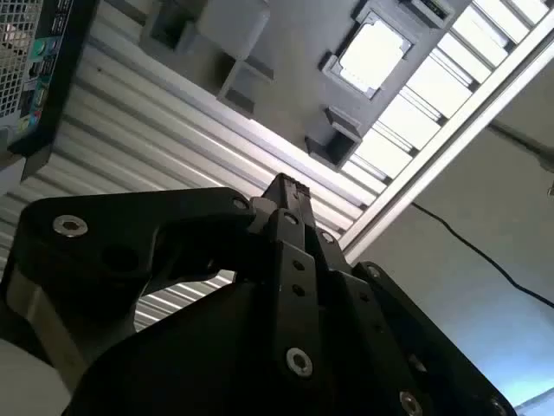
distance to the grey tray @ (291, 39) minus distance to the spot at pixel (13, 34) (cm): 7.1
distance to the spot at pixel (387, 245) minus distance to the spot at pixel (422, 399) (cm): 141.7
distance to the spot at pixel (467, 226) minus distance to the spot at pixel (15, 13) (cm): 121.2
